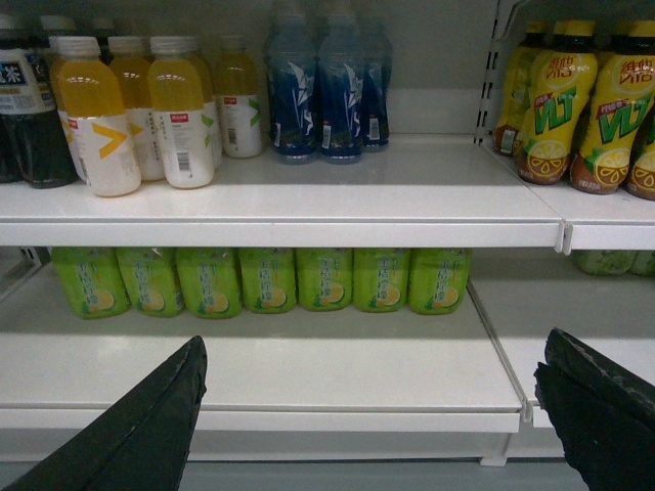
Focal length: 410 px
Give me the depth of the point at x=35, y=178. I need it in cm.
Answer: About 56.5 centimeters
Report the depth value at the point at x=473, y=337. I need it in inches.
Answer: About 27.6 inches
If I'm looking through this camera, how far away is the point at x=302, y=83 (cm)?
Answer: About 61.3 centimeters
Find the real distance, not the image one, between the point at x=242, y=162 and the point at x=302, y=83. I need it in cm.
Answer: About 16.1 centimeters
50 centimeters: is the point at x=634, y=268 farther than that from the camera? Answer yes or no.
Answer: Yes
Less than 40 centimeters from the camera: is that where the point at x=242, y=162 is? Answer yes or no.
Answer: No
